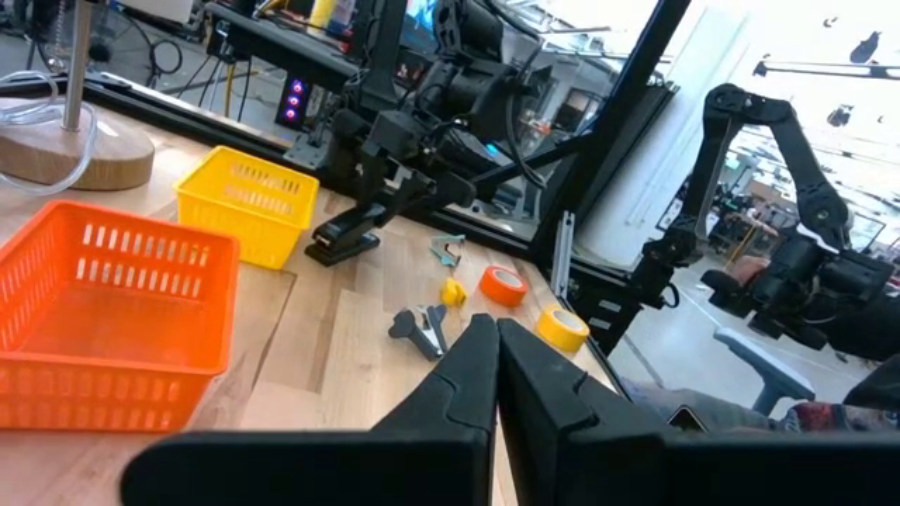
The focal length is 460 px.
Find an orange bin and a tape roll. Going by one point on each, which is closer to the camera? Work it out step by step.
Orange bin: at (120, 280), depth ≈ 32.3 cm
Tape roll: at (504, 287), depth ≈ 60.6 cm
Compare the depths: 32.3 < 60.6
Answer: orange bin
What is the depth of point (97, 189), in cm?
42.5
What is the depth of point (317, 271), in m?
0.475
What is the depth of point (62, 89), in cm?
51.2
